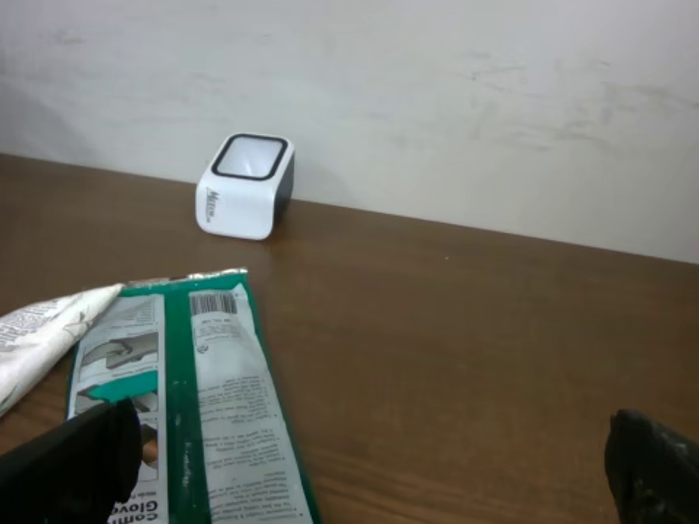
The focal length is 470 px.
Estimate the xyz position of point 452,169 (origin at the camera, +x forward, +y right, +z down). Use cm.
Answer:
(59.4, 13.0, -11.7)

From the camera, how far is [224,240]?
0.539 meters

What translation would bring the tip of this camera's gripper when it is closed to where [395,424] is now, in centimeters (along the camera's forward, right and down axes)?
(22.7, 2.9, 7.6)

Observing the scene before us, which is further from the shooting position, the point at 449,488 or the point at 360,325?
the point at 360,325

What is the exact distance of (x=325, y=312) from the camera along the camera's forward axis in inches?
16.97

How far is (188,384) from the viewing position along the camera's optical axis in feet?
1.046

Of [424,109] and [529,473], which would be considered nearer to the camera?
[529,473]

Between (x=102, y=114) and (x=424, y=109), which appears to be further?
(x=102, y=114)

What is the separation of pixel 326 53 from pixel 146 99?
267mm

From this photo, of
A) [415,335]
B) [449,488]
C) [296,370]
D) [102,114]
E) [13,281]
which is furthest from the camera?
[102,114]

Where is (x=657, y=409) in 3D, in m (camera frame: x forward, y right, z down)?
(0.350, 0.234, 0.112)

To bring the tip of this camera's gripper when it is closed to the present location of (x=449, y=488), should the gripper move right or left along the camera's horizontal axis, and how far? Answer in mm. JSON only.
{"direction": "right", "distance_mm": 58}

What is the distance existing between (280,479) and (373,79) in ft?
1.505

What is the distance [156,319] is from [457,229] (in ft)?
1.273

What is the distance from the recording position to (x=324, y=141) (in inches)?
24.31

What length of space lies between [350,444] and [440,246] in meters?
0.317

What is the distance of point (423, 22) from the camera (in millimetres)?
521

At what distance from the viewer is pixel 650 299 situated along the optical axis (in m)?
0.496

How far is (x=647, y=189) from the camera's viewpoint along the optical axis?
0.545 meters

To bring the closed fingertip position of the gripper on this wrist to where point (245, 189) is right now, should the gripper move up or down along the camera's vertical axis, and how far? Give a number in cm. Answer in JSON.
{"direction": "up", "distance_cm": 11.4}

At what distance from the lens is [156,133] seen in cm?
67.0

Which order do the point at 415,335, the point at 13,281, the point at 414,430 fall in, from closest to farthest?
the point at 414,430 → the point at 415,335 → the point at 13,281

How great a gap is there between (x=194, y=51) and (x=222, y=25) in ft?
0.171

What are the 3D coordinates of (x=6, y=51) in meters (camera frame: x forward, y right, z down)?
(0.667, -0.480, -0.295)

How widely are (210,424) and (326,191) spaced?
0.413 m

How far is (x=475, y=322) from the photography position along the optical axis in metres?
0.434

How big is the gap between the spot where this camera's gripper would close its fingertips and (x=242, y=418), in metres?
0.226
